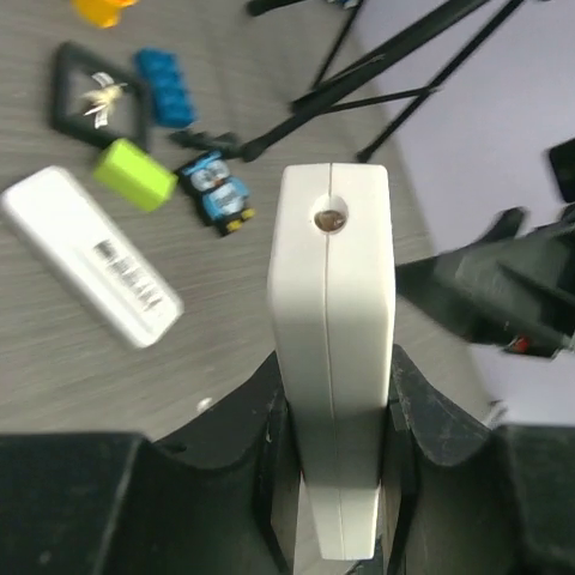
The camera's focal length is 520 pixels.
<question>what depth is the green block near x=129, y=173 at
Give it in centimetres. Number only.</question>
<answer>37.5</answer>
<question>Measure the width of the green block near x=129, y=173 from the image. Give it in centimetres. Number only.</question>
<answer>3.5</answer>
